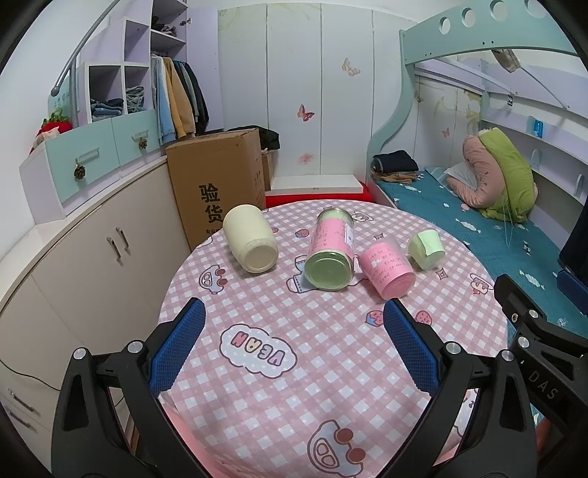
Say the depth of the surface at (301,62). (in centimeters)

~126.4 centimeters

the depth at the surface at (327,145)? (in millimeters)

~1617 millimeters

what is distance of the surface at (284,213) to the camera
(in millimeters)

~528 millimeters

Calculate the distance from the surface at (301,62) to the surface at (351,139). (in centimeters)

~71.2 centimeters

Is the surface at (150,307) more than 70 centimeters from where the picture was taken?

yep

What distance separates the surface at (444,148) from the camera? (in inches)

~60.9 inches

